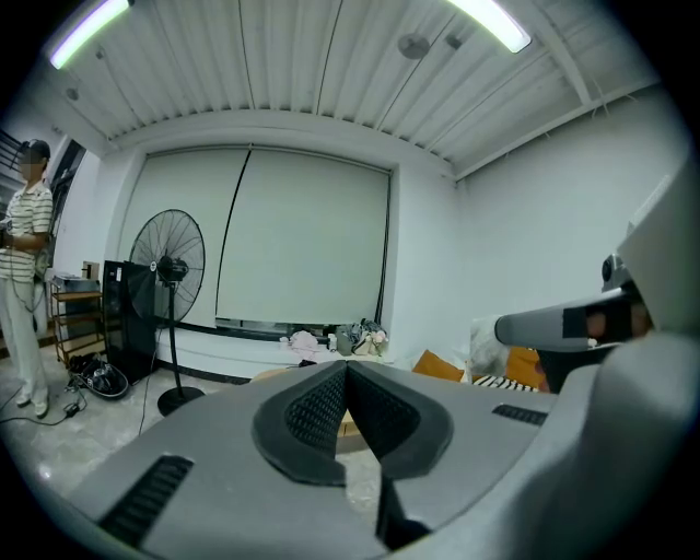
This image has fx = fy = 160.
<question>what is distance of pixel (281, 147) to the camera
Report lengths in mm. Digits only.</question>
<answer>1460</answer>
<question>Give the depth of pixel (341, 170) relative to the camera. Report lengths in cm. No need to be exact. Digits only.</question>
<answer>166</answer>
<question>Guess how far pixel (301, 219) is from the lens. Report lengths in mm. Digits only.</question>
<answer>1551</answer>
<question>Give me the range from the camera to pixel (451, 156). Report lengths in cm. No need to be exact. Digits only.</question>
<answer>165</answer>
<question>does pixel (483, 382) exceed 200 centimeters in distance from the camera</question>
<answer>No.</answer>
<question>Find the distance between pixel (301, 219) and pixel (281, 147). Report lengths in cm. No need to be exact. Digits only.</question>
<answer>93</answer>
